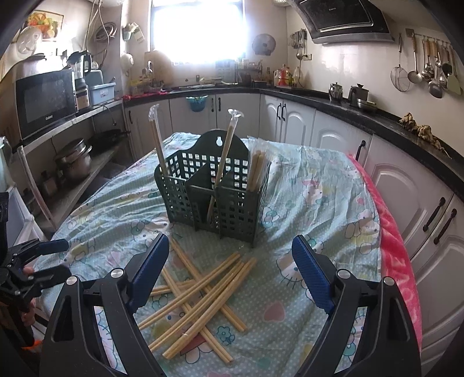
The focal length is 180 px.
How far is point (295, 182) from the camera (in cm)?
43.2
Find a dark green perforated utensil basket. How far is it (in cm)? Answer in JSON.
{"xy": [187, 190], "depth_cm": 26.6}
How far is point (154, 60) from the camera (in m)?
1.456
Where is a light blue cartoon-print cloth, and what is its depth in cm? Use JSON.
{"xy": [318, 197], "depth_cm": 38.2}
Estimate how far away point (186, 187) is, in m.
0.263
